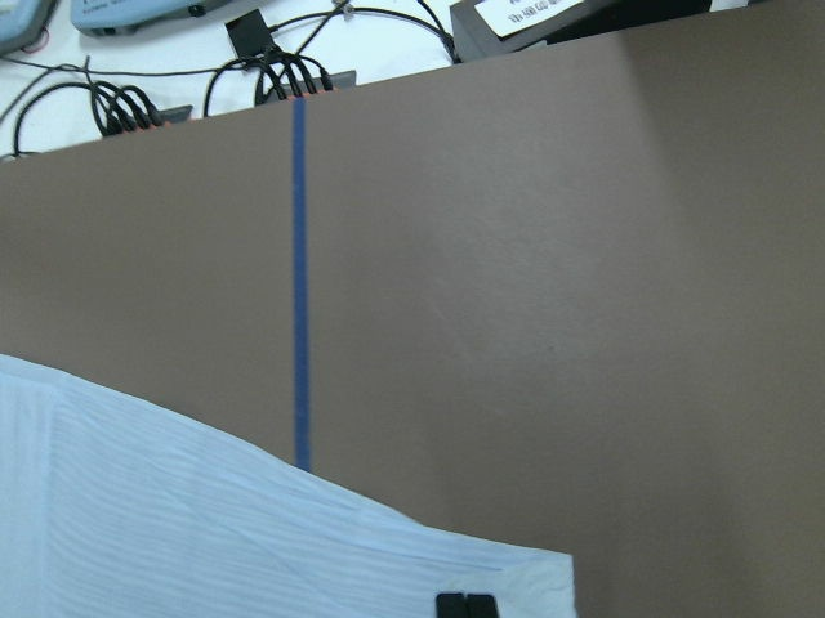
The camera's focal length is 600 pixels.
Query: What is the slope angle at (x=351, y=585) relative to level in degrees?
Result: approx. 1 degree
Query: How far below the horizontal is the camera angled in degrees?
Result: approx. 65 degrees
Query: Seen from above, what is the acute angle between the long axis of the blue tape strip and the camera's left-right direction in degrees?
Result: approx. 85 degrees
